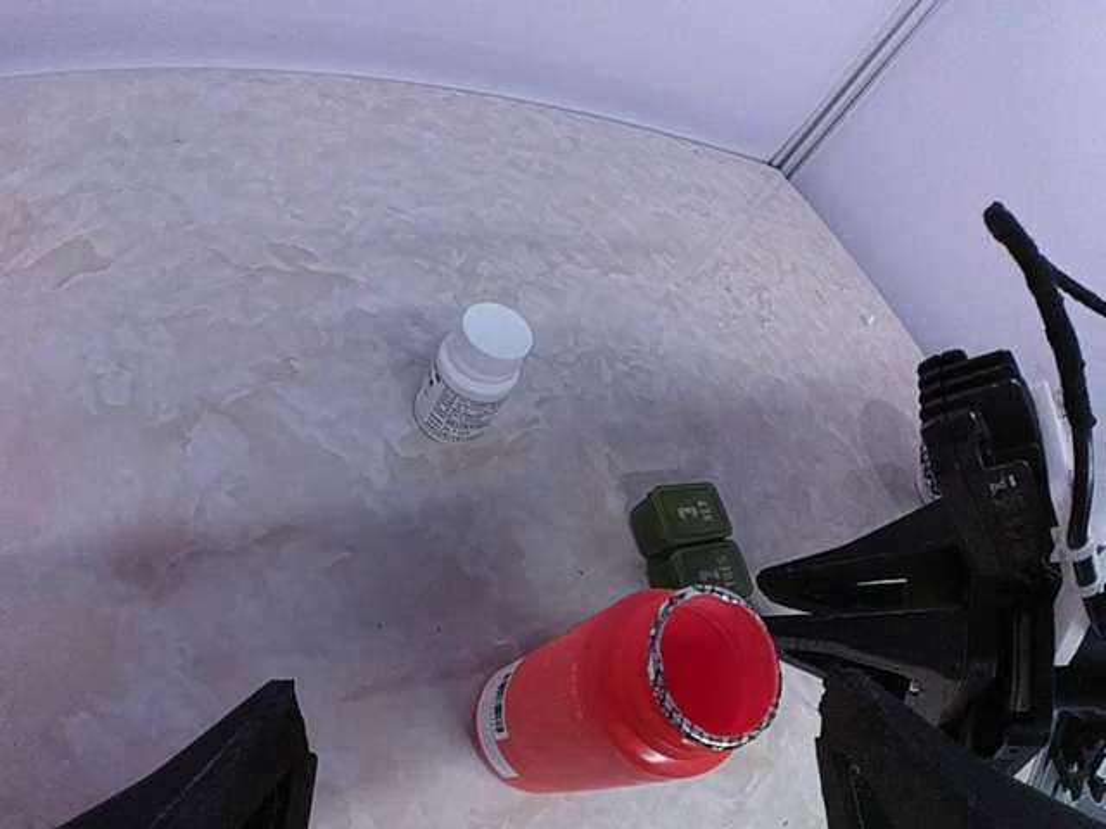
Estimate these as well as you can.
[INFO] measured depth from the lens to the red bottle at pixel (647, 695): 12.5 cm
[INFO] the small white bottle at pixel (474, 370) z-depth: 22.6 cm
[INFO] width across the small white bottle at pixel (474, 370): 3.2 cm
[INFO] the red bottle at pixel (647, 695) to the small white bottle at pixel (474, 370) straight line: 13.8 cm
